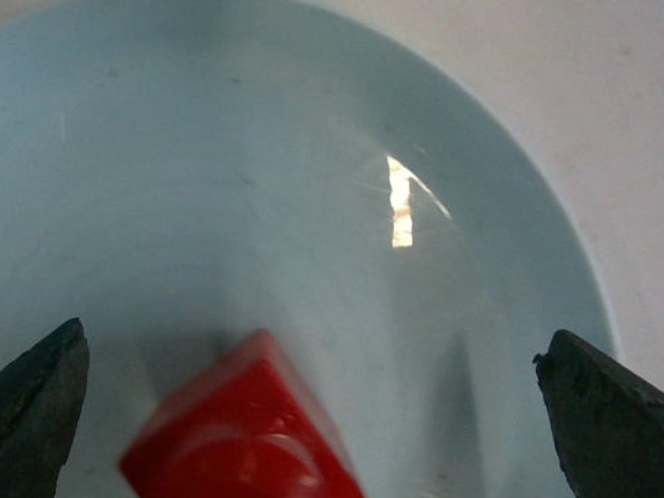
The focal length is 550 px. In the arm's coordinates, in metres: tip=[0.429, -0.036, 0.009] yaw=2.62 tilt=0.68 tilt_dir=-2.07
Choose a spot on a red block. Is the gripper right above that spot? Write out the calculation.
Red block: pixel (239, 453)
Going straight down, the gripper lands at: (307, 332)
Offset right in the picture ~ -0.012 m
Offset up in the picture ~ -0.016 m
Picture right, in the arm's axes = (cos(yaw), sin(yaw)) = (cos(2.62), sin(2.62)) = (-0.867, 0.498)
Picture up, in the arm's axes = (-sin(yaw), cos(yaw)) = (-0.498, -0.867)
Move = offset right * picture right + offset up * picture up = -0.012 * (-0.867, 0.498) + (-0.016) * (-0.498, -0.867) = (0.018, 0.008) m
New position = tip + move = (0.429, -0.036) + (0.018, 0.008) = (0.447, -0.028) m
Length of the move = sqrt(0.018**2 + 0.008**2) = 0.01970 m
Lined up (within 0.02 m)? 0.01970 < 0.02, so yes
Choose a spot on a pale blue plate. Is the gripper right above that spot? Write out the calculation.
Pale blue plate: pixel (154, 164)
Going straight down, the gripper lands at: (307, 332)
Offset right in the picture ~ -0.038 m
Offset up in the picture ~ 0.039 m
Picture right, in the arm's axes = (cos(yaw), sin(yaw)) = (cos(2.62), sin(2.62)) = (-0.867, 0.498)
Picture up, in the arm's axes = (-sin(yaw), cos(yaw)) = (-0.498, -0.867)
Move = offset right * picture right + offset up * picture up = -0.038 * (-0.867, 0.498) + 0.039 * (-0.498, -0.867) = (0.014, -0.053) m
New position = tip + move = (0.429, -0.036) + (0.014, -0.053) = (0.443, -0.089) m
Length of the move = sqrt(0.014**2 + (-0.053)**2) = 0.055 m
Lined up (within 0.02 m)? 0.055 >= 0.02, so no
